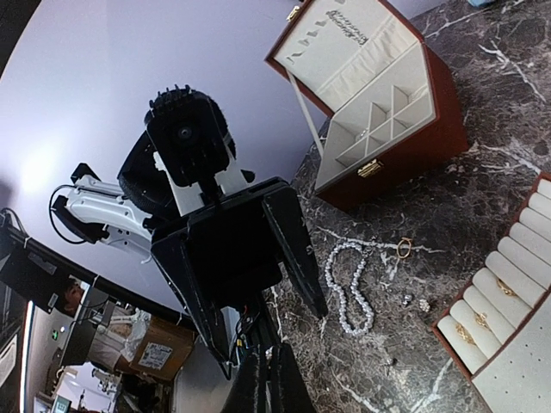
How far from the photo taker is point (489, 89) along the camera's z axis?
262mm

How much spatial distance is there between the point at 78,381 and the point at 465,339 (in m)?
4.25

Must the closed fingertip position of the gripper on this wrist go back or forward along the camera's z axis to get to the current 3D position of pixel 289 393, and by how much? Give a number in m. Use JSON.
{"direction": "back", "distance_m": 0.030}

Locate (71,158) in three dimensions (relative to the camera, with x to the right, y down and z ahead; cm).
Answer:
(-53.6, -13.2, 67.6)

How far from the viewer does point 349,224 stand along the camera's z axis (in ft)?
1.40

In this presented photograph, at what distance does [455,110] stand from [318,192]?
0.747 ft

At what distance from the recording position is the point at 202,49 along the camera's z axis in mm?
690

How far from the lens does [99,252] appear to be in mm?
746

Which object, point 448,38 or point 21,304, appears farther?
point 21,304

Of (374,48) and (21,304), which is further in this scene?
(21,304)

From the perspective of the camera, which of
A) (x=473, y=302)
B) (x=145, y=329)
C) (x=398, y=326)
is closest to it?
(x=473, y=302)

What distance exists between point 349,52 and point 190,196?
0.38 metres

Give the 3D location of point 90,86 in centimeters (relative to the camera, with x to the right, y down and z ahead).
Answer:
(-47.1, -32.2, 64.5)

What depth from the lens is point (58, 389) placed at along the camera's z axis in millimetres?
2391

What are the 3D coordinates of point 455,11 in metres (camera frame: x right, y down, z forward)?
(0.336, -0.351, 0.373)

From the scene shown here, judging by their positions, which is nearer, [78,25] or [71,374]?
[78,25]

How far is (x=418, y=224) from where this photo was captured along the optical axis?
0.981ft

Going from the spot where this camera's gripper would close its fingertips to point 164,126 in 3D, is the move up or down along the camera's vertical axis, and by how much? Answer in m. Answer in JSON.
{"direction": "up", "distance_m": 0.093}

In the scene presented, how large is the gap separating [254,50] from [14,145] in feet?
2.45

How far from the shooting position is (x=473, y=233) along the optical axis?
22.6 cm

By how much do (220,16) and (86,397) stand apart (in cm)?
388.5

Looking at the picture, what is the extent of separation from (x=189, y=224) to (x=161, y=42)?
696 mm

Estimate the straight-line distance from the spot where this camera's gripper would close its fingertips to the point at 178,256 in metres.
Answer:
0.08

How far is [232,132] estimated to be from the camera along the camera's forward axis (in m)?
0.75

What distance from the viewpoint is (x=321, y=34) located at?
16.70 inches

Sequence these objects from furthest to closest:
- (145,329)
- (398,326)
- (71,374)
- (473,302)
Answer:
(71,374) > (145,329) > (398,326) > (473,302)

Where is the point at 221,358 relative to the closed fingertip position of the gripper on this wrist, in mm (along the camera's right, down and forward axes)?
(-21, 17, 27)
